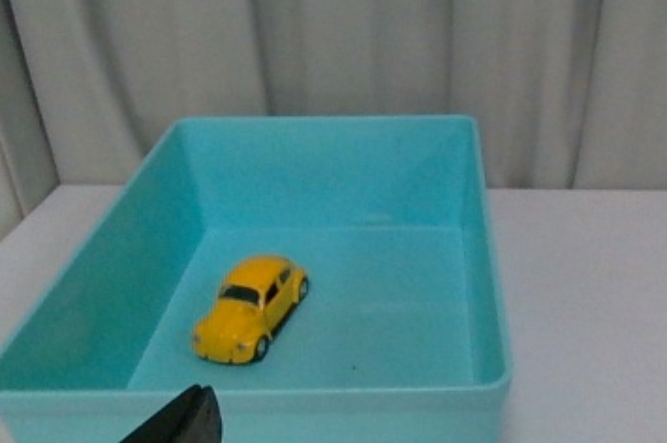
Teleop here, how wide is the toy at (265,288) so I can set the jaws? Best guess: 1.8 inches.
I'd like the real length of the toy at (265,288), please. Maybe 3.2 inches.
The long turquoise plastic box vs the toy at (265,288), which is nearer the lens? I'd say the toy.
